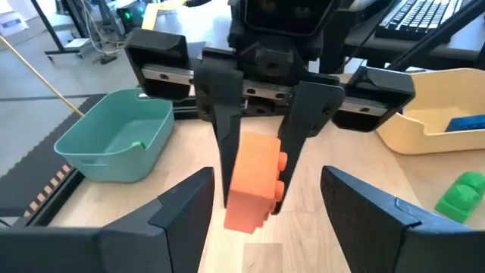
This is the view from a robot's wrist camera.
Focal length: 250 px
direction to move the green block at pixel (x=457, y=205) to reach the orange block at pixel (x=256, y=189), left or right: left
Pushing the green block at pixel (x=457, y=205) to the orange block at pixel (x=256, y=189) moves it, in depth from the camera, closer
